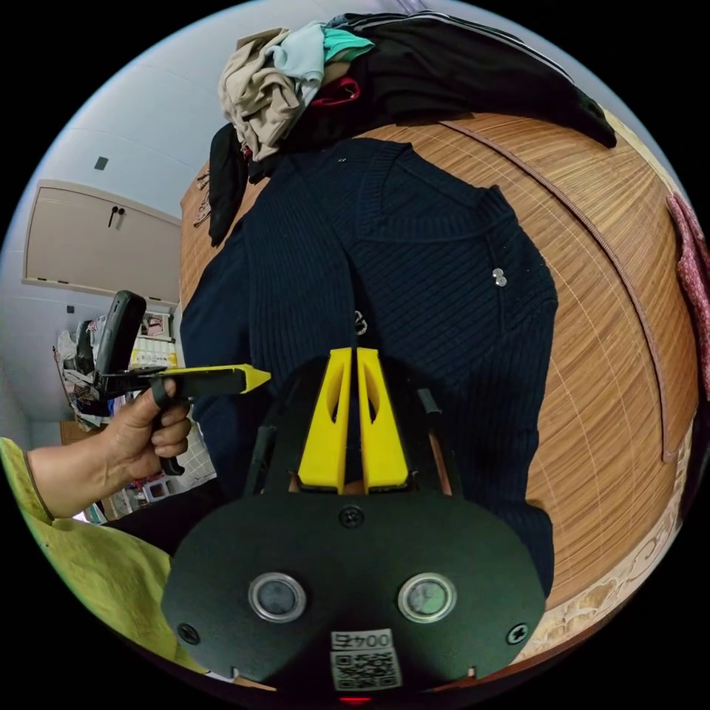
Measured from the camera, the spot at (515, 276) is 18.5 centimeters away.
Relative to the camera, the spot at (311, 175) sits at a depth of 34.5 centimeters.
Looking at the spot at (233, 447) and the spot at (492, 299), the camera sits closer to the spot at (492, 299).
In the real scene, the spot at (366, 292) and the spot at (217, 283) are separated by 41.2 centimeters, point to point.
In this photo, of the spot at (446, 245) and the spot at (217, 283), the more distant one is the spot at (217, 283).
